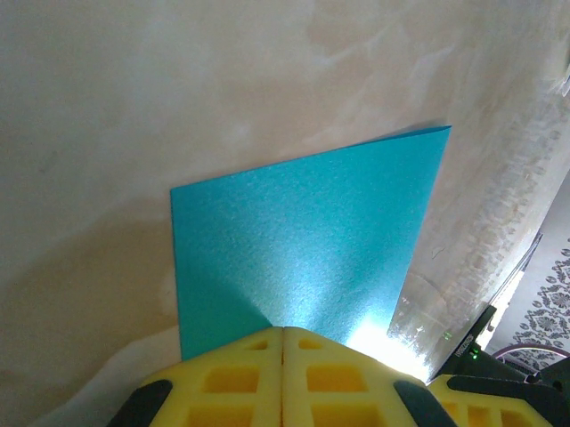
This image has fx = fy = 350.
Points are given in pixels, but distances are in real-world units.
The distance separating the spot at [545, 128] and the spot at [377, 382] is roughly 26 centimetres.
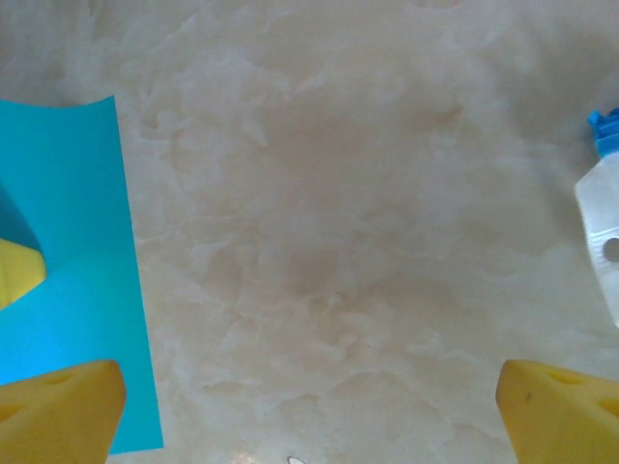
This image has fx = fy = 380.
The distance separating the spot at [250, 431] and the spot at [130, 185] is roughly 14 centimetres.
